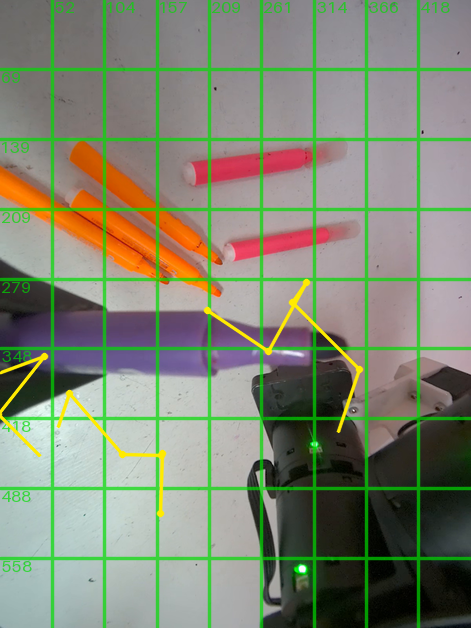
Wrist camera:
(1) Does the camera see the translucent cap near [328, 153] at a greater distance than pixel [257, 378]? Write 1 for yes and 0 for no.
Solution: 1
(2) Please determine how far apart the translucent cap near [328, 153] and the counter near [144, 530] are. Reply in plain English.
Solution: Looks like 41.5 centimetres.
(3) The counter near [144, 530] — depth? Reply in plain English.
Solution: The counter near [144, 530] sits about 26.2 centimetres away.
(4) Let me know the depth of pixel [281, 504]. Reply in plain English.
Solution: About 13.2 centimetres.
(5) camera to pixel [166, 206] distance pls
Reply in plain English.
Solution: The depth is 21.8 centimetres.
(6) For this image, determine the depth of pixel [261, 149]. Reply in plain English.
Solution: About 23.7 centimetres from the camera.
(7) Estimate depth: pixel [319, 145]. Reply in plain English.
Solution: 25.4 centimetres.
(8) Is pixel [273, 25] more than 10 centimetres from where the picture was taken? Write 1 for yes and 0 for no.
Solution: 1
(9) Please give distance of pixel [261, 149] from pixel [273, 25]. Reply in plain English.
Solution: 8.3 centimetres or so.
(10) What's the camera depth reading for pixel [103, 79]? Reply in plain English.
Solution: I'd estimate 19.2 centimetres.
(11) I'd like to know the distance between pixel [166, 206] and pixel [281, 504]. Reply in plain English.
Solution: Estimated: 21.7 centimetres.
